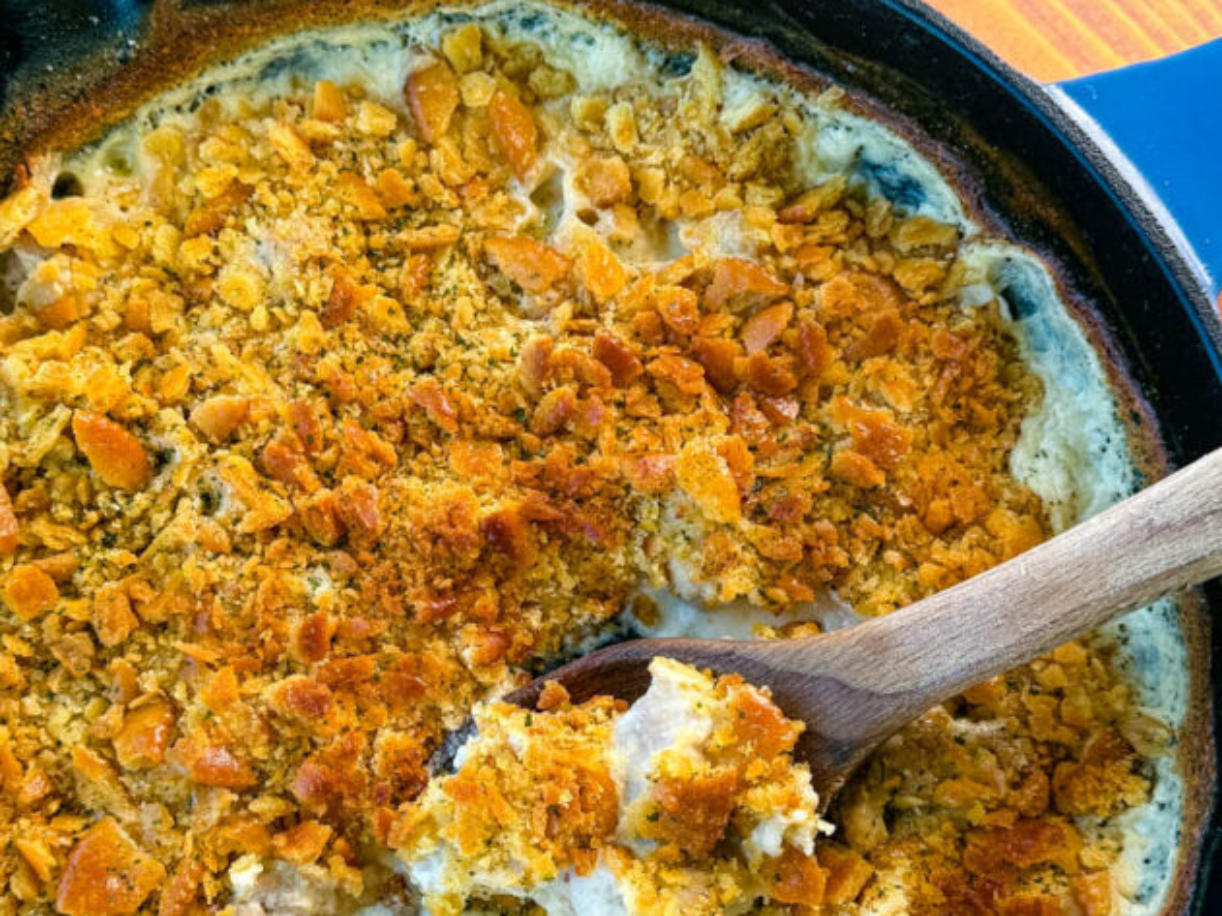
How far apart are the surface at 64,880 and the scooped out portion near 614,829 in real space, point to point?
103 mm

How far apart are the surface at 241,376 and the surface at 384,382 in real space, point to point?
28 mm

Along the viewing direction, how far away is the scooped out portion?
394 mm

How far does the camera sit from the surface at 241,376?
419 mm

